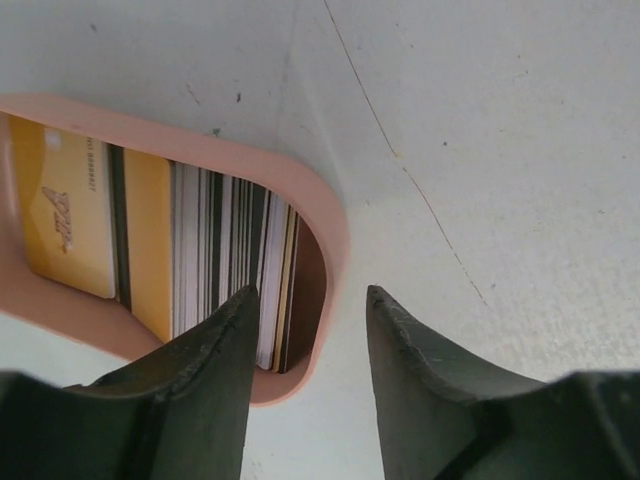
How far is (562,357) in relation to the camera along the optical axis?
7.07 inches

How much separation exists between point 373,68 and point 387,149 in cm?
3.1

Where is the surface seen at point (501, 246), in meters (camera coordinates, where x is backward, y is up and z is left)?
(-0.170, -0.003, -0.072)

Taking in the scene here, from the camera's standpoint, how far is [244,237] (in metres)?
0.168

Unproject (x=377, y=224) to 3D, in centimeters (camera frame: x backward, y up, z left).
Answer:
(-18.2, 0.7, -2.4)

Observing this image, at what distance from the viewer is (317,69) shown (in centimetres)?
16.8

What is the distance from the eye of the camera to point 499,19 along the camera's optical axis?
5.69 inches

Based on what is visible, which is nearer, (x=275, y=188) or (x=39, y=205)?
(x=275, y=188)

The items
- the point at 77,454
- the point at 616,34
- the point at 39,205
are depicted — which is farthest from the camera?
the point at 39,205

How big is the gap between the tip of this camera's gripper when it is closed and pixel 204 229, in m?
0.055

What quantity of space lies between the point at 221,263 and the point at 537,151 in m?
0.128

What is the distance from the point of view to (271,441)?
0.807 feet

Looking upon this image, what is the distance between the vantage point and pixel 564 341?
6.95 inches

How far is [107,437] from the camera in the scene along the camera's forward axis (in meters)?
0.045

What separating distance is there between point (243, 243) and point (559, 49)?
13.0 cm

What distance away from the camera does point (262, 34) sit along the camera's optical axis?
0.556 feet

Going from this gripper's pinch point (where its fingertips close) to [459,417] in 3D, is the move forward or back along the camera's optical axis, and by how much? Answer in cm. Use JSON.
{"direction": "back", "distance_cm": 10.1}

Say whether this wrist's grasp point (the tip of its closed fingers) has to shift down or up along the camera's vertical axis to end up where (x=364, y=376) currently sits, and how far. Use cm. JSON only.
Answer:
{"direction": "down", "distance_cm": 4.9}

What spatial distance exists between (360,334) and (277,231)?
0.237 ft

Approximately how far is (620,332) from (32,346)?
1.088ft

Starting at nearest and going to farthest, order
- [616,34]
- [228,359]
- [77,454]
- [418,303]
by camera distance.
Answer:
[77,454], [228,359], [616,34], [418,303]

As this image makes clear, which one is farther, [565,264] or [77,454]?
[565,264]

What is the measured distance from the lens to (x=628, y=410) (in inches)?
1.25

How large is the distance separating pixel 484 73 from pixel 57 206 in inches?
7.77

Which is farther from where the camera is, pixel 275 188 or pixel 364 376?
pixel 364 376

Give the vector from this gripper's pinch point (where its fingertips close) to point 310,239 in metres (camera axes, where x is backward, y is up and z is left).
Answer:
(-0.023, 0.018, 0.001)

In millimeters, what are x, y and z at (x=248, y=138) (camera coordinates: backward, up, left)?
(-186, 44, 31)
